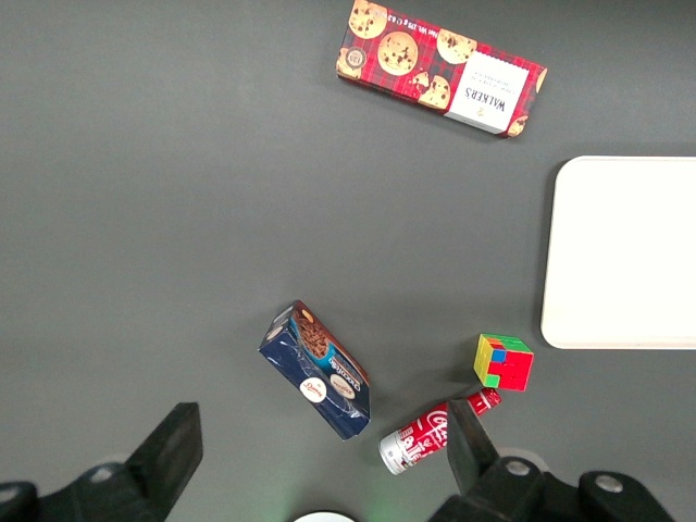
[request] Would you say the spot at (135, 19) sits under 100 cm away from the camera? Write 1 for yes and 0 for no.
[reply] 1
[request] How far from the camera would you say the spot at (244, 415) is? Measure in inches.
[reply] 23.7 in
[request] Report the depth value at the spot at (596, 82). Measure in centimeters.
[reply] 50.1 cm
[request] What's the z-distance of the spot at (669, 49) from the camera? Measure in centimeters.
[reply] 49.4 cm
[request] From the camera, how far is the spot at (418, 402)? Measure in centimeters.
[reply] 60.2 cm
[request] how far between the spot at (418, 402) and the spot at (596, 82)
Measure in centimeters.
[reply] 47.1 cm
